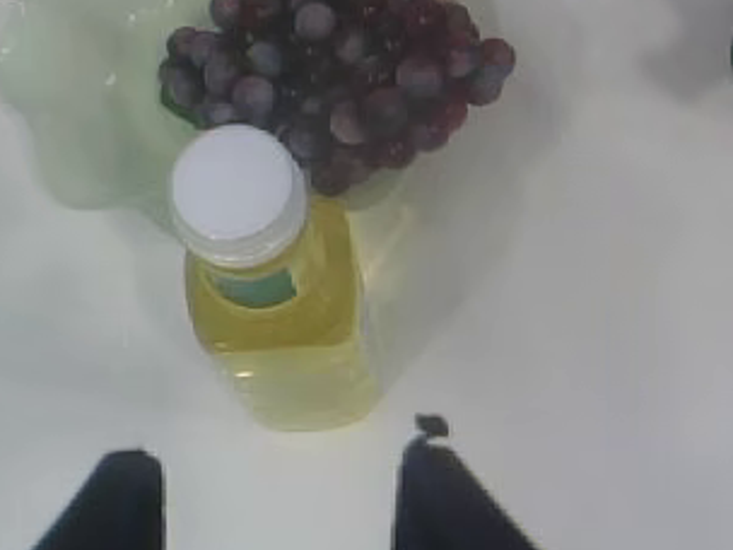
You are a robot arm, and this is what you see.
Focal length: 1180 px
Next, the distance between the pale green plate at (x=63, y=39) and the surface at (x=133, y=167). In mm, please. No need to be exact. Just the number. 77
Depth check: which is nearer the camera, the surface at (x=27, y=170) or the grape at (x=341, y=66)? grape at (x=341, y=66)
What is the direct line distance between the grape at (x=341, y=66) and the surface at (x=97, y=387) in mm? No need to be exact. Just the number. 186
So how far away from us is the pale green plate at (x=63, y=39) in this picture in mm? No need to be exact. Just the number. 574
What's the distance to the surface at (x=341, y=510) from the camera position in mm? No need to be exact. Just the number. 518
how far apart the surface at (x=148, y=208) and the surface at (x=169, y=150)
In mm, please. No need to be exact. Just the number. 31
